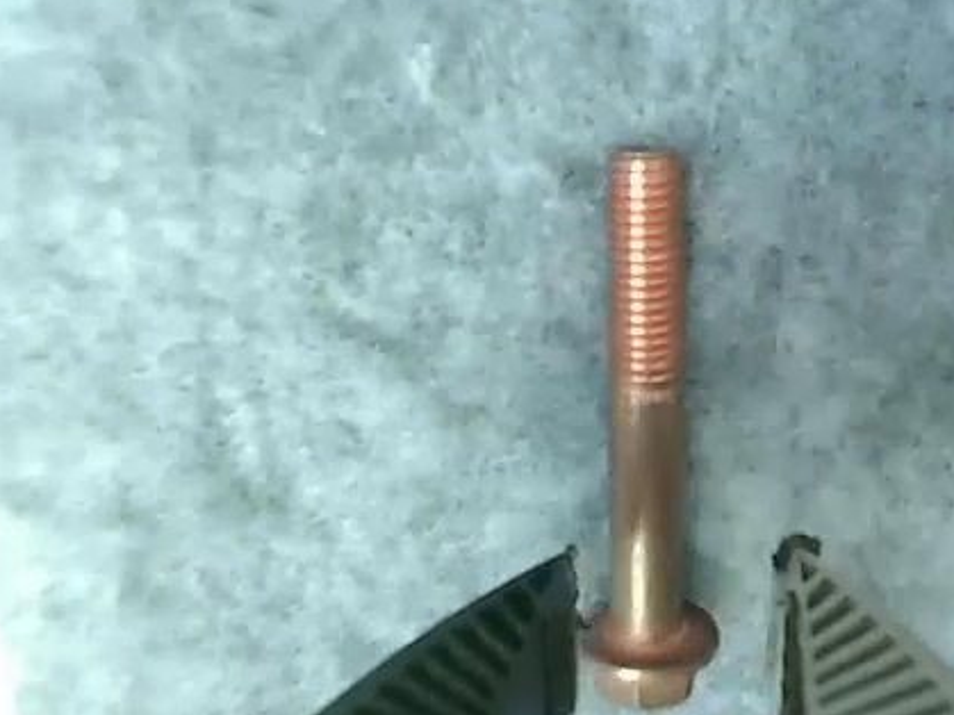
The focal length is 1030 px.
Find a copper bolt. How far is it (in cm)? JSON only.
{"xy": [650, 415], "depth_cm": 12.9}
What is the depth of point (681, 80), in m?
0.12
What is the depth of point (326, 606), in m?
0.15
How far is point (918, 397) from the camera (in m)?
0.14
